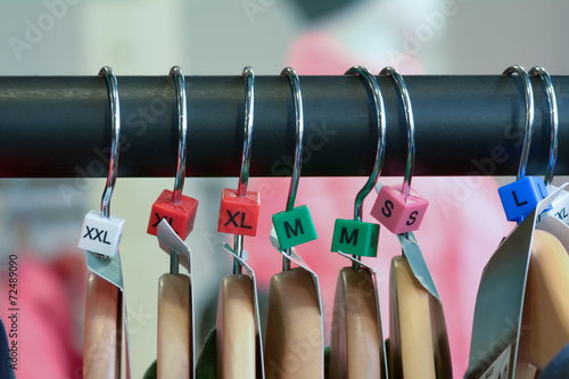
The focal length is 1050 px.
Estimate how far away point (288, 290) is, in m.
0.349
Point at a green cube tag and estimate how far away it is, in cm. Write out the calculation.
Location: (355, 237)
Endpoints: (334, 232), (377, 242)
Apparent size = √((377 − 334)² + (242 − 232)²) = 44 px
Real size ≈ 1.5 cm
Distance from the camera = focal length × real size ÷ apparent size = 1050 × 1.5 ÷ 44 = 35.8 cm
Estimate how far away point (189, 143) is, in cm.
35.5
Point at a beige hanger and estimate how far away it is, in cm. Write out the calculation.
Location: (294, 328)
Endpoints: (291, 269), (295, 378)
Apparent size = √((295 − 291)² + (378 − 269)²) = 109 px
Real size ≈ 3.6 cm
Distance from the camera = focal length × real size ÷ apparent size = 1050 × 3.6 ÷ 109 = 34.7 cm
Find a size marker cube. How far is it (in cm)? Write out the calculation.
Location: (400, 209)
Endpoints: (374, 203), (423, 215)
Apparent size = √((423 − 374)² + (215 − 203)²) = 50 px
Real size ≈ 1.7 cm
Distance from the camera = focal length × real size ÷ apparent size = 1050 × 1.7 ÷ 50 = 35.7 cm
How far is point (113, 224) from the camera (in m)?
0.351
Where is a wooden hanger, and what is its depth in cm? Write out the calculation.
Location: (410, 324)
Endpoints: (402, 256), (414, 378)
Apparent size = √((414 − 402)² + (378 − 256)²) = 123 px
Real size ≈ 4.1 cm
Distance from the camera = focal length × real size ÷ apparent size = 1050 × 4.1 ÷ 123 = 35.0 cm
